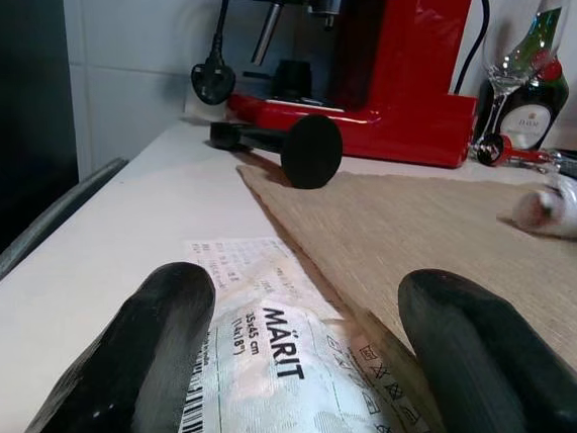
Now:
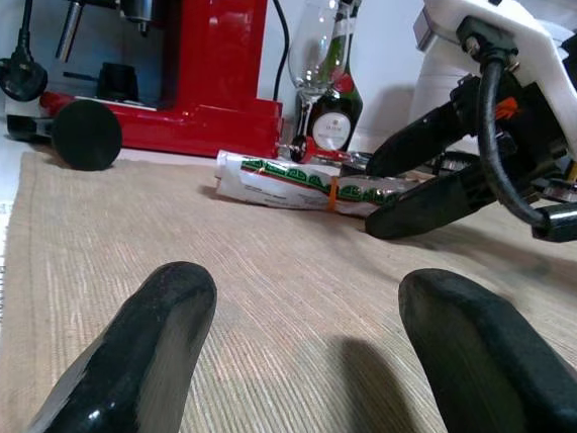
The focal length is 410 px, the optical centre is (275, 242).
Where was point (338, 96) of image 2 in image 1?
[537, 84]
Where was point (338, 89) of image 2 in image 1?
[540, 76]
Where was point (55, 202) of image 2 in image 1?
[313, 239]
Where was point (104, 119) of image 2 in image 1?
[329, 136]
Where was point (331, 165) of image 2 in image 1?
[527, 167]
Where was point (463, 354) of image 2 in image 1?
on the gripper
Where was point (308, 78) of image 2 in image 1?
[505, 65]
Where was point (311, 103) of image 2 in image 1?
[506, 95]
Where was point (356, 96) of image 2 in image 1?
[562, 84]
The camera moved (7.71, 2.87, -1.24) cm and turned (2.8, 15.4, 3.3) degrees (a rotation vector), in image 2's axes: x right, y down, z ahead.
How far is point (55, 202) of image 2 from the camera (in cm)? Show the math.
Match in image 1: (313, 239)
Lens distortion: small
Corrected for the turn = (313, 239) rotated by (-2.8, -15.4, -3.3) degrees = (202, 260)
Shift in x = 202 − 55 = 147 px
Pixels from centre = 202 − 275 = -73 px
Depth = (focal length × move right − pixels from centre × move ahead) / shift = (410 × 7.71 − (-73) × (-1.24)) / 147 = (3161.1 − 90.52) / 147 = 3070.58 / 147 = 20.9 cm
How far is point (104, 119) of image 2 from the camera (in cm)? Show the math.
Match in image 1: (329, 136)
Lens distortion: small
Corrected for the turn = (329, 136) rotated by (-2.8, -15.4, -3.3) degrees = (213, 157)
Shift in x = 213 − 104 = 109 px
Pixels from centre = 213 − 275 = -62 px
Depth = (focal length × move right − pixels from centre × move ahead) / shift = (410 × 7.71 − (-62) × (-1.24)) / 109 = (3161.1 − 76.88) / 109 = 3084.22 / 109 = 28.3 cm
